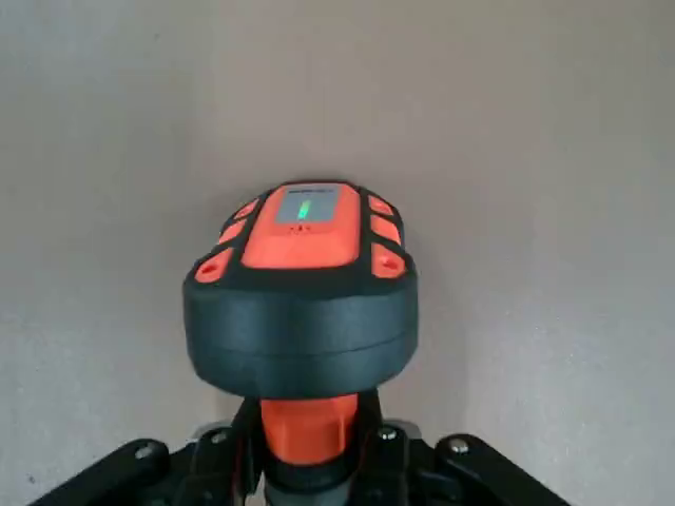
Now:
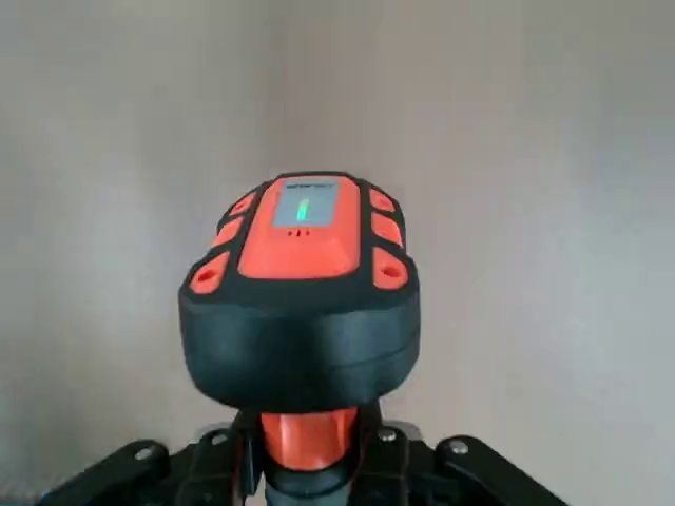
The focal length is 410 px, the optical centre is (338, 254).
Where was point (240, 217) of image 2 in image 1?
moved
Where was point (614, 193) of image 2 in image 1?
[654, 443]
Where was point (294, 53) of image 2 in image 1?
[52, 161]
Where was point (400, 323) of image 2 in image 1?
on the gripper
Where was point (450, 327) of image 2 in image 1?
out of view
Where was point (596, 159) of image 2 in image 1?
[614, 378]
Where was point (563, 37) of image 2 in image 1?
[537, 161]
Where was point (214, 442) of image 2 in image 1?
on the gripper
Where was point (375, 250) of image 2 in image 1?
moved
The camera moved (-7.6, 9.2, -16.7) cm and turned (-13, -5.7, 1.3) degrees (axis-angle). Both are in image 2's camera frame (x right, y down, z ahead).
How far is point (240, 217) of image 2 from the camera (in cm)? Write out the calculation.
In image 1: it moved, so can't triangulate
Estimated depth ≈ 13.7 cm
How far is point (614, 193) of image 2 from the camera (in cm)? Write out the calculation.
In image 1: (654, 443)
Lens distortion: small
Corrected for the turn = (654, 443) rotated by (13, 5.7, -1.3) degrees = (700, 343)
Parallax in y = 343 - 193 = 150 px
Pixels from centre = 343 - 254 = 89 px
Depth = (focal length × move down - pixels from centre × move ahead) / parallax = (410 × 9.2 - 89 × (-16.7)) / 150 = (3772 - (-1486.3)) / 150 = 5258.3 / 150 = 35.1 cm
